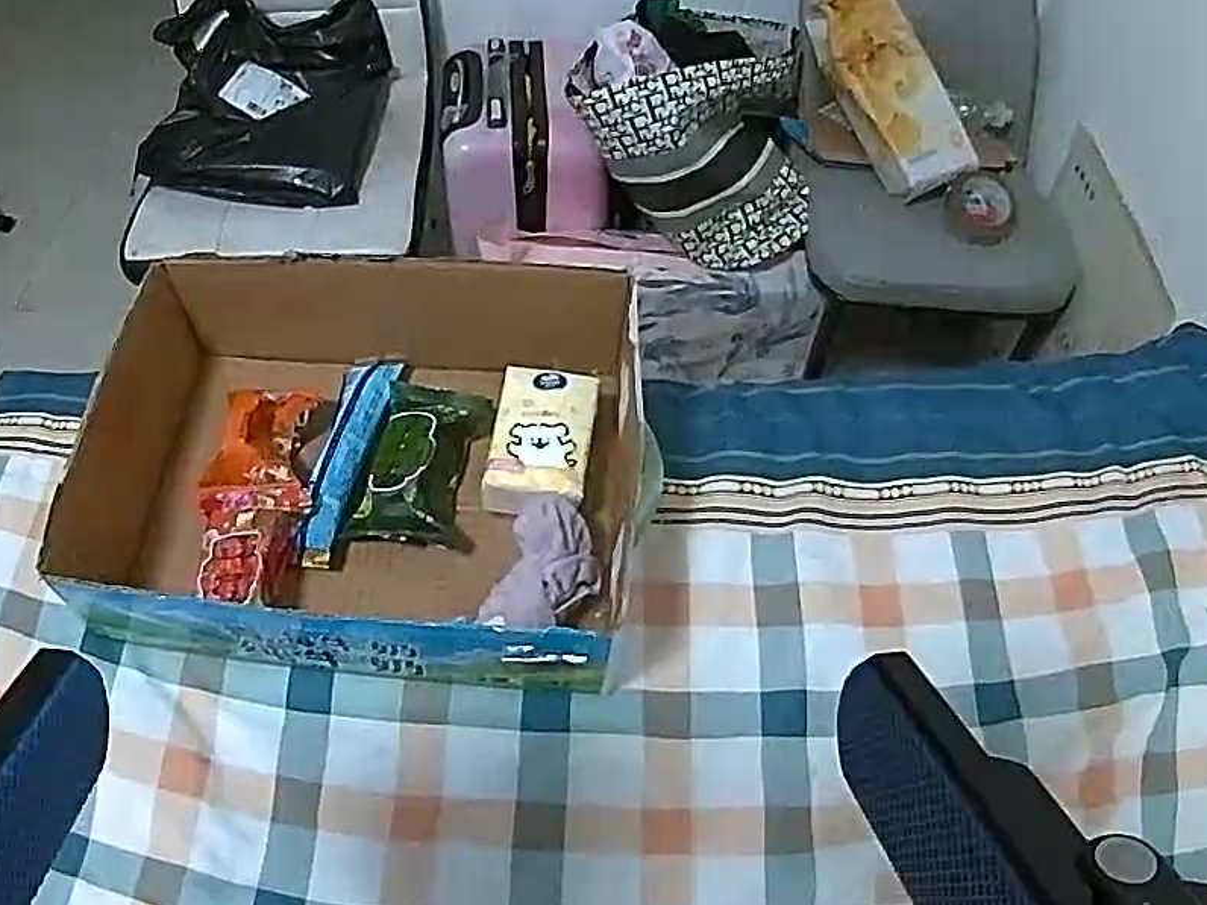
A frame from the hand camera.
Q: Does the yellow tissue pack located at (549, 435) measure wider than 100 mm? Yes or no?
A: No.
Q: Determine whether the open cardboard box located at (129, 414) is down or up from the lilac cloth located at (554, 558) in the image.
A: up
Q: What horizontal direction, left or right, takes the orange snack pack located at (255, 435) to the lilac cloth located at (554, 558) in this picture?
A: right
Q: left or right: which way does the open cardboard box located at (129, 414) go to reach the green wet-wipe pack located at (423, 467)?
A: right
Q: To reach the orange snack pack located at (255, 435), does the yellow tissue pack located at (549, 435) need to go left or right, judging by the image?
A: left
